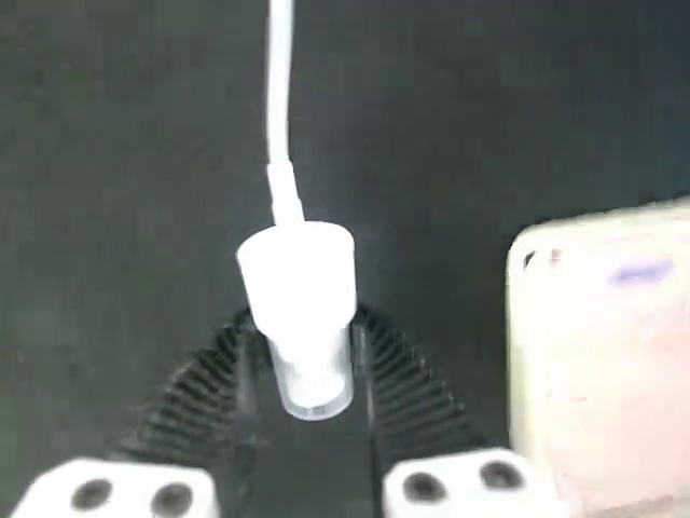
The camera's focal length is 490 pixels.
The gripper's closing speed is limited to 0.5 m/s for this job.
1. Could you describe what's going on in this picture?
A gripper with dark ribbed fingers is around a white piece with a clear, rounded end, and a white cable runs up from it. The background is a plain dark surface, and a pale, washed-out object with rounded corners sits at the right edge.
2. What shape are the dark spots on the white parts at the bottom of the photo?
They are round, like small circles or ovals.
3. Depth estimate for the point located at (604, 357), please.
roughly 7.2 inches
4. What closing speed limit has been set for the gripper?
0.5 m/s
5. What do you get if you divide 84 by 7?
12
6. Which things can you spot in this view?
Gripper fingers, white cable with a clear-tipped end, pale rounded object, dark surface
